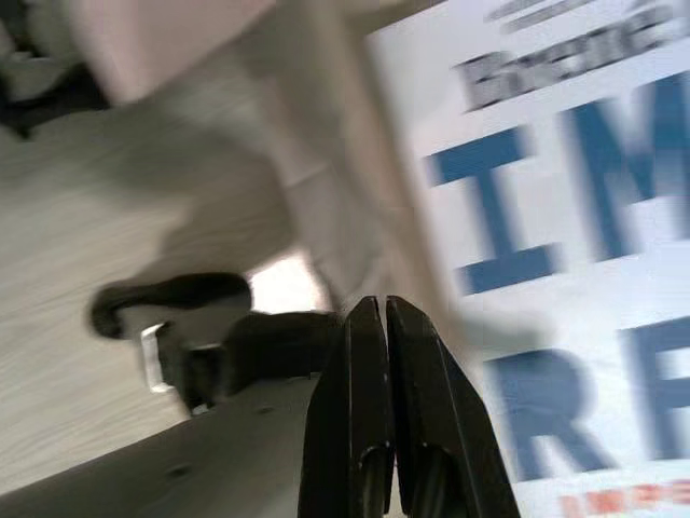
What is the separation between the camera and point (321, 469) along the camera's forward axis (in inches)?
2.49

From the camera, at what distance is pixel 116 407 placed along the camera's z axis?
22.61 inches

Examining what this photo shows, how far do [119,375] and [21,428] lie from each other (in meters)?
0.139

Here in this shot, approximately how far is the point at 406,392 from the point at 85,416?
63.2cm

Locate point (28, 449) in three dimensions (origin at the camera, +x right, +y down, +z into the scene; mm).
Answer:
(-404, 249, 571)

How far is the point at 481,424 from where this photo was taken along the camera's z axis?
2.80 inches

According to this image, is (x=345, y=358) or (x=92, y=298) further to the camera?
(x=92, y=298)

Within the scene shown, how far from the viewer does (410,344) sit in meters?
0.083

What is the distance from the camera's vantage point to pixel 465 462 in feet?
0.211

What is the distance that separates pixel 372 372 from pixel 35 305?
0.606m

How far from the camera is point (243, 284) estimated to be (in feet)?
1.881

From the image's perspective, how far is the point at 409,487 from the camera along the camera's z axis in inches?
2.84

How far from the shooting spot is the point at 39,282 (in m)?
0.540

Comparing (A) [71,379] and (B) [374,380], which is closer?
(B) [374,380]

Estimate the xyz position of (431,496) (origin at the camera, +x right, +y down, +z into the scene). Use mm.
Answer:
(14, 38, 68)

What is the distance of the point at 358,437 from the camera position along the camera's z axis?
0.066 m

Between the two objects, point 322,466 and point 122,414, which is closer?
point 322,466

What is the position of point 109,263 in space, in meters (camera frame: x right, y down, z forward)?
(-0.290, 0.009, 0.547)

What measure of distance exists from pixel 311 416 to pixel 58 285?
584mm

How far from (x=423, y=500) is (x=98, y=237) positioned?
56.9cm

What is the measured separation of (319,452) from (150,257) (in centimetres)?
54.3
